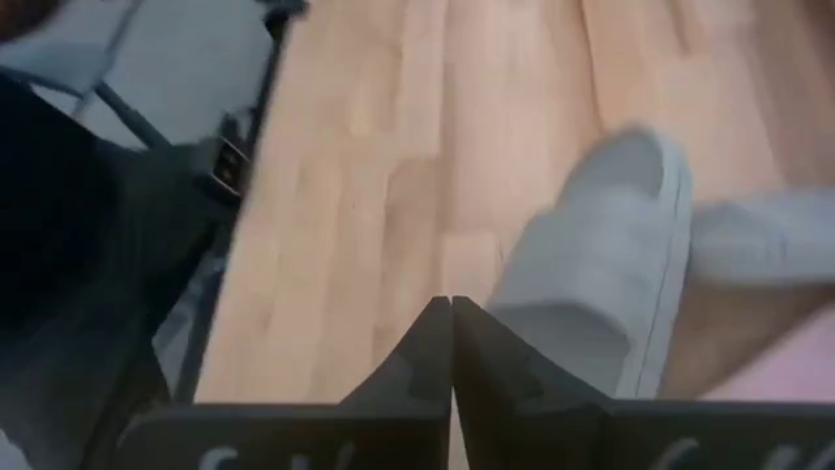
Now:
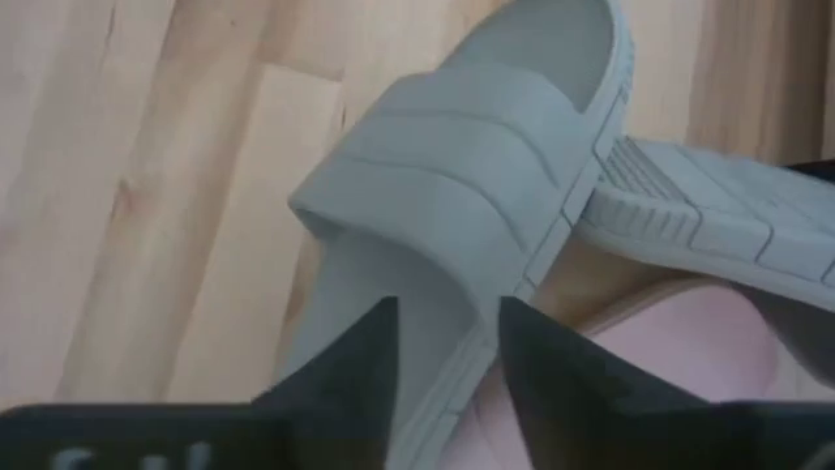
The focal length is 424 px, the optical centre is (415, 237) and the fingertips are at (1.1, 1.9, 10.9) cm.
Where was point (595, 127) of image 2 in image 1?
[670, 207]
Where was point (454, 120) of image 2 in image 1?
[578, 229]
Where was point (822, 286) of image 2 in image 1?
out of view
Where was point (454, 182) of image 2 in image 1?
[589, 257]
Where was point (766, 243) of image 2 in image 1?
out of view
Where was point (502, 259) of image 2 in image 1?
[635, 295]
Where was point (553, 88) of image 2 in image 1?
[634, 191]
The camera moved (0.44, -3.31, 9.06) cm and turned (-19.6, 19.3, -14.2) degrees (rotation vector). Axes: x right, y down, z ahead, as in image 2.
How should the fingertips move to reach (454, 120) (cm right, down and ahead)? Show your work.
In image 1: (578, 229)
Lens distortion: small
Corrected for the turn = (578, 229) rotated by (19.6, -19.3, 14.2) degrees = (447, 106)
Parallax in y = 106 − 120 = -14 px
Pixels from centre = 106 − 237 = -131 px
Depth = (focal length × move down − pixels from centre × move ahead) / parallax = (424 × (-3.31) − (-131) × 9.06) / (-14) = (-1403.44 − (-1186.86)) / (-14) = -216.58 / (-14) = 15.5 cm
Right of the camera = (x − centre x) × depth / focal length = (454 − 415) × 15.5 / 424 = 1.4 cm
Down from the camera = (y − centre y) × depth / focal length = (120 − 237) × 15.5 / 424 = -4.3 cm
Offset = (right, down, depth) − fingertips = (1.4, -4.3, 15.5) − (1.1, 1.9, 10.9) = (0.3, -6.2, 4.6) cm
Would the fingertips close on that exact spot? no
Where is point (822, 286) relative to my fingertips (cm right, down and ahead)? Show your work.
In image 1: out of view, so can't triangulate
Depth ≈ 15.5 cm
Right of the camera ≈ 15.1 cm
Down from the camera ≈ 1.8 cm
Offset = (right, down, depth) − fingertips = (15.1, 1.8, 15.5) − (1.1, 1.9, 10.9) = (14.0, -0.1, 4.6) cm
Would the fingertips close on that exact spot? no
